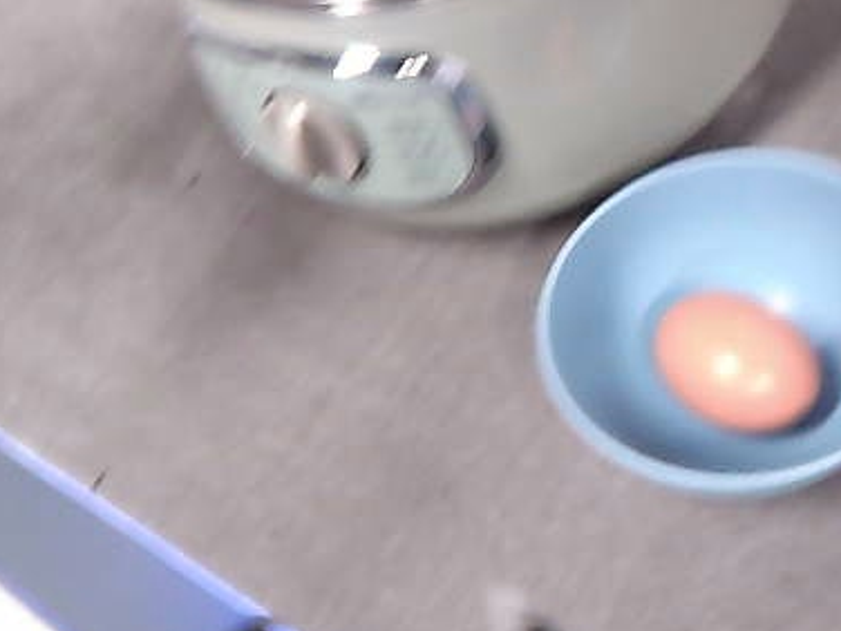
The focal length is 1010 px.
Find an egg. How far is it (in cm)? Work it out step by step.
Position in the image: (730, 356)
Endpoints: (660, 320), (811, 406)
Apparent size = sqrt((811 - 660)**2 + (406 - 320)**2) = 174 px
True size ~ 5.7 cm
Distance from the camera = focal length * true size / apparent size = 1010 * 5.7 / 174 = 33.1 cm
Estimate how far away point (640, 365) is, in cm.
36.8
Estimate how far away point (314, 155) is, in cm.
36.1
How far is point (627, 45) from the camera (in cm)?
33.1
